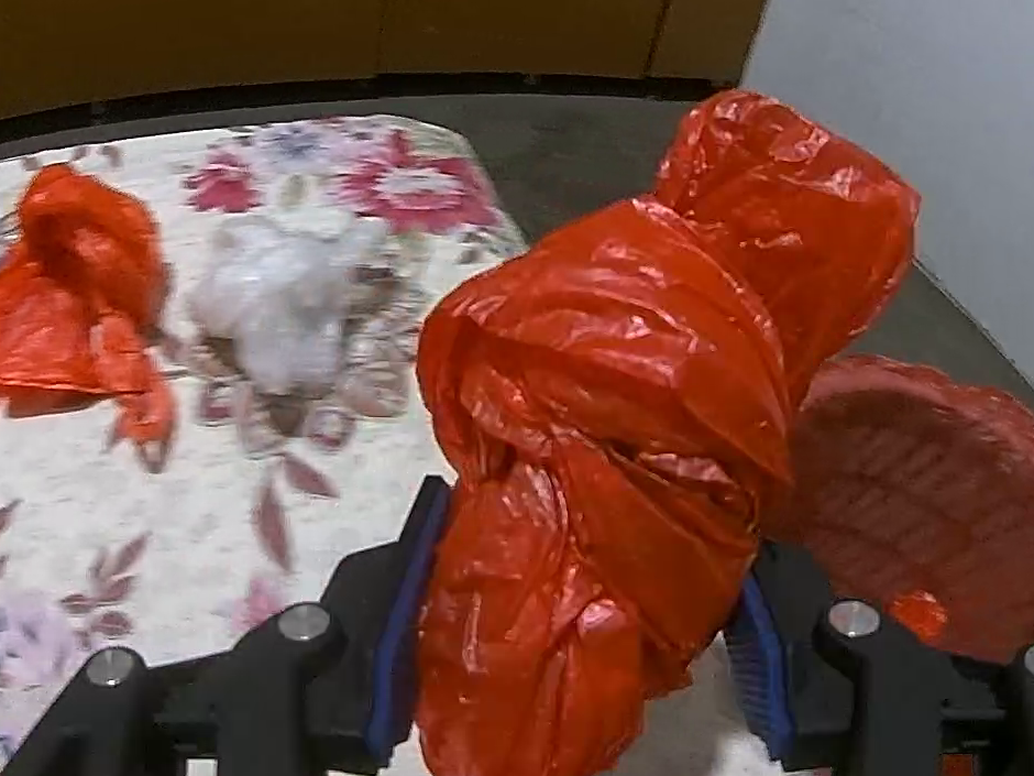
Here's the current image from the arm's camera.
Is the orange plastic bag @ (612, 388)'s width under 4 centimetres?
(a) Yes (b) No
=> b
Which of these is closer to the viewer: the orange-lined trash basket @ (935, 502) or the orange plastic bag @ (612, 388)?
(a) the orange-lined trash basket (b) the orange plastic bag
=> b
